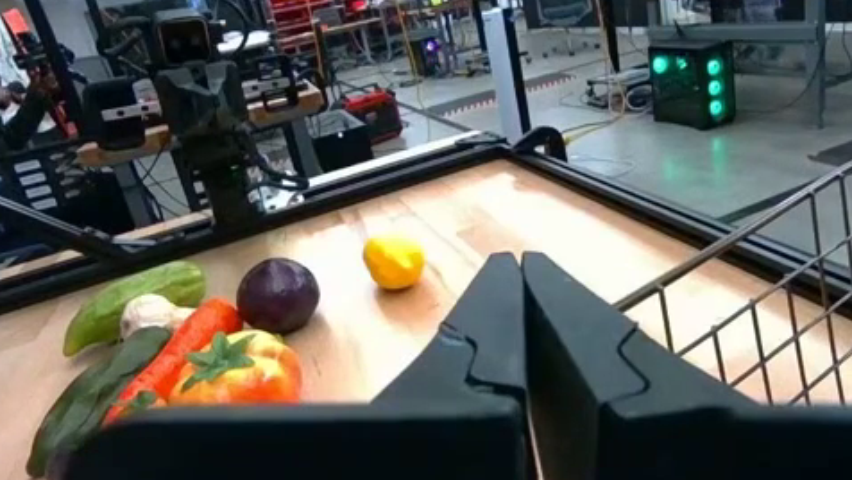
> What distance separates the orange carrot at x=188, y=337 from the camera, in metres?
0.453 metres
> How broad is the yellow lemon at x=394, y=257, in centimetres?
5.1 centimetres
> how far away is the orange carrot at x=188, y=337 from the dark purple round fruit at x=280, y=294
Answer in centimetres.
7.5 centimetres
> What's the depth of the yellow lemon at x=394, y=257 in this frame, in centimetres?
50.6 centimetres
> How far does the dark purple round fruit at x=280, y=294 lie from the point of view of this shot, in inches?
18.8 inches
